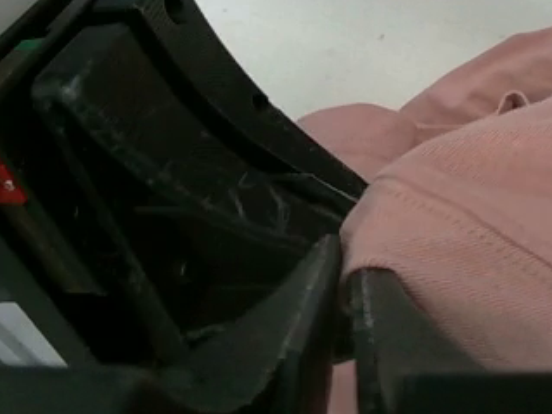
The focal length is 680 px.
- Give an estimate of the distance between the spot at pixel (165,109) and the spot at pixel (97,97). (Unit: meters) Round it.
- roughly 0.02 m
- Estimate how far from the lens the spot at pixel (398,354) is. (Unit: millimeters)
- roughly 84 mm
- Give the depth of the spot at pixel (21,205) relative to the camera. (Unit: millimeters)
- roughly 145 mm
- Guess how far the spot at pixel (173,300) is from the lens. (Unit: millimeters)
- roughly 170 mm
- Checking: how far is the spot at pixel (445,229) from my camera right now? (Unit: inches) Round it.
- roughly 5 in
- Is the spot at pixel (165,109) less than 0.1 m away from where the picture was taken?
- no
